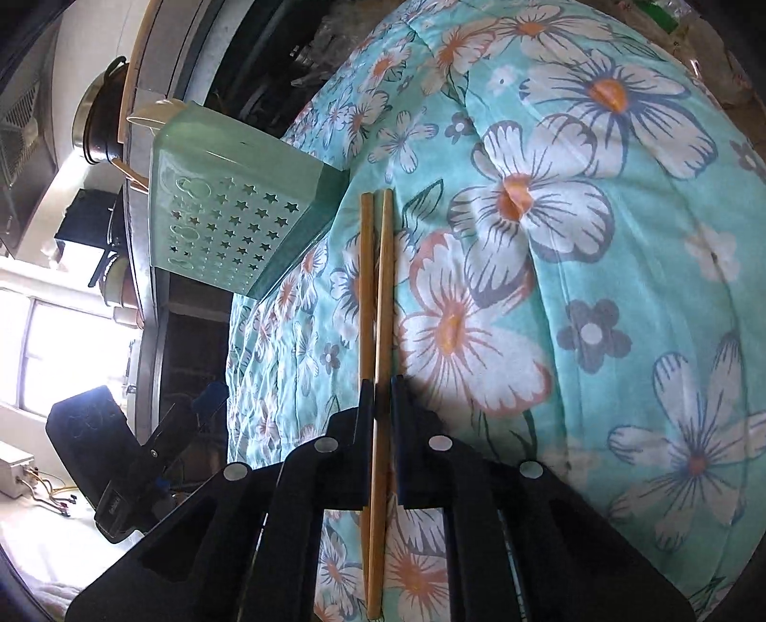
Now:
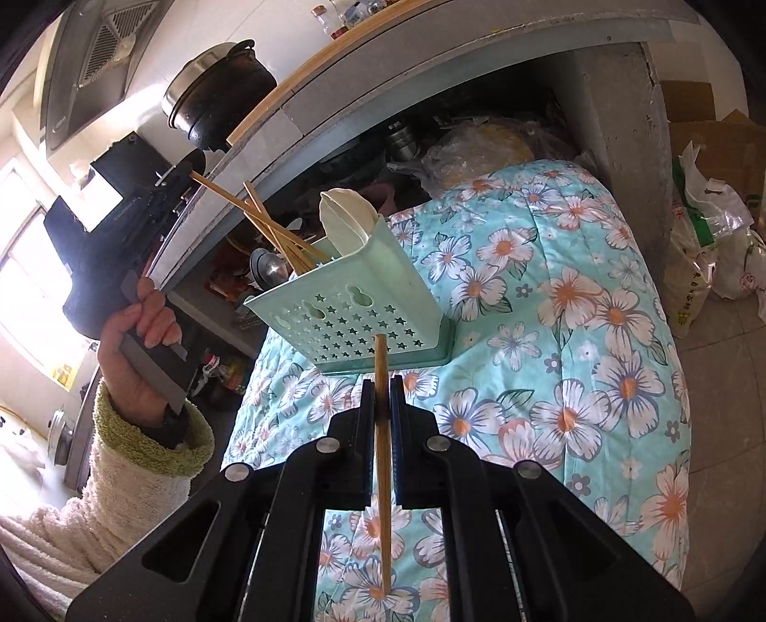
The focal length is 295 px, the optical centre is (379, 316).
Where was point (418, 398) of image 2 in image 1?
[317, 277]
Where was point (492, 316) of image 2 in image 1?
[373, 131]
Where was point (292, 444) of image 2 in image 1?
[252, 393]
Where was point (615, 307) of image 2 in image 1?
[526, 22]
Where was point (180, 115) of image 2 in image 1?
[92, 150]
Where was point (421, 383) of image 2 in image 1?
[316, 256]
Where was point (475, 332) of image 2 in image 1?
[361, 161]
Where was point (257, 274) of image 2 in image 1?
hidden
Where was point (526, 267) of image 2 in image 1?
[406, 65]
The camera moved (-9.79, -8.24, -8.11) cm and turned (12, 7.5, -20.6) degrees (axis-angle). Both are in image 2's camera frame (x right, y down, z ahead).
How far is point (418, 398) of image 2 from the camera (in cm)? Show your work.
Same point in image 1: (317, 277)
Lens distortion: small
Without the rotation = (317, 277) rotated by (-12, -7.5, 20.6) degrees = (284, 311)
Parallax in x = 284 − 418 = -134 px
Pixels from centre = 284 − 379 = -95 px
Depth = (focal length × move right − pixels from centre × move ahead) ÷ parallax = (295 × (-9.79) − (-95) × (-8.11)) ÷ (-134) = (-2888.05 − 770.45) ÷ (-134) = -3658.5 ÷ (-134) = 27.3 cm
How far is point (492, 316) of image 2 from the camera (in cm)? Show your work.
Same point in image 1: (373, 131)
Lens distortion: too large to triangulate
Estimated depth ≈ 26.8 cm
